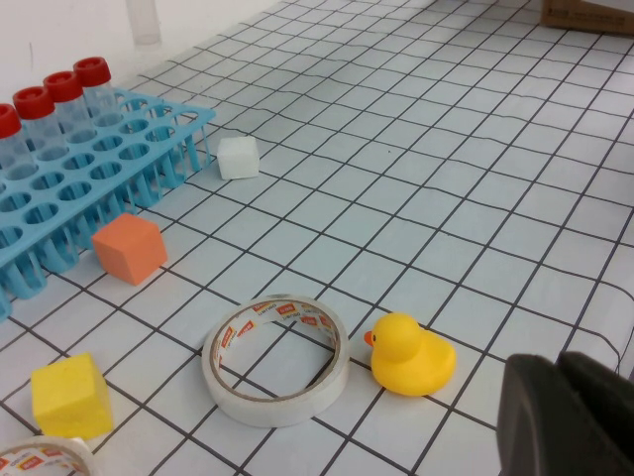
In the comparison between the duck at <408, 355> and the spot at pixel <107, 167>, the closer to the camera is the duck at <408, 355>.
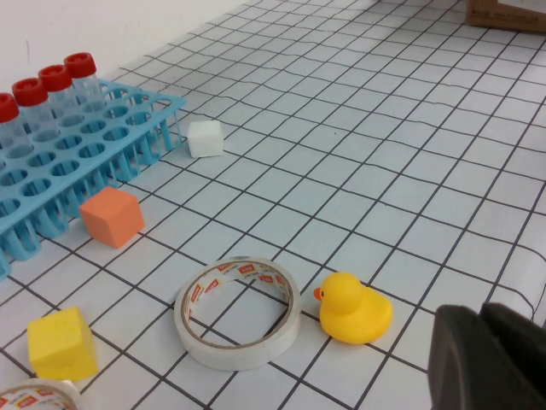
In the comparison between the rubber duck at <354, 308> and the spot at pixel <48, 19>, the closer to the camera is the rubber duck at <354, 308>.
